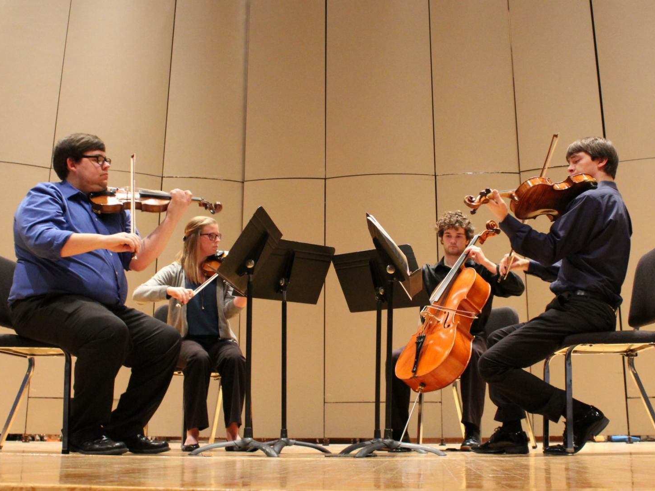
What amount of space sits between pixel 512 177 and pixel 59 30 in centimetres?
338

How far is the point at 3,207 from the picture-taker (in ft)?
13.7

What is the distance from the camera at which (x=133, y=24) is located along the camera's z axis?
468cm

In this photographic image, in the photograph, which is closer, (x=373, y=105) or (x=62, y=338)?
(x=62, y=338)

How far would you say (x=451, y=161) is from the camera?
14.5 feet

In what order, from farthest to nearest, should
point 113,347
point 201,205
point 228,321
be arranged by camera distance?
point 228,321
point 201,205
point 113,347

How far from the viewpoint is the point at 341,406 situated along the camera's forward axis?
4.20 m

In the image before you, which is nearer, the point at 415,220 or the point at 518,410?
the point at 518,410

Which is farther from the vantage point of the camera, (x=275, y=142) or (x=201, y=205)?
(x=275, y=142)

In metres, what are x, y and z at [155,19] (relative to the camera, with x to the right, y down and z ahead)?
(-1.29, -1.69, 4.72)

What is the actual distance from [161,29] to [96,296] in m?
2.86

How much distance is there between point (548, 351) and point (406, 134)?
2291 millimetres

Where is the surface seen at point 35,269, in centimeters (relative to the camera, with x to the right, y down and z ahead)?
(-114, 9, 247)

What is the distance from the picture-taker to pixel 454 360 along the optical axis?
268cm

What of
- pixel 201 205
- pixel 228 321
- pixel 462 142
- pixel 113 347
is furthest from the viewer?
pixel 462 142

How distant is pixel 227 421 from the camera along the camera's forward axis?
121 inches

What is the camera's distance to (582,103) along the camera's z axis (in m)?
4.27

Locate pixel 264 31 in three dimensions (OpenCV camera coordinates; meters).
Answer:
(-0.48, -1.61, 4.73)

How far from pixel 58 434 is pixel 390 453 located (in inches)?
98.8

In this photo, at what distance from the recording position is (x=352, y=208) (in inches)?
174

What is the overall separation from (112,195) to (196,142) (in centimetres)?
193

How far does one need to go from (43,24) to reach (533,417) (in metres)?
4.33

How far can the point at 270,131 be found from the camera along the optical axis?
459 cm
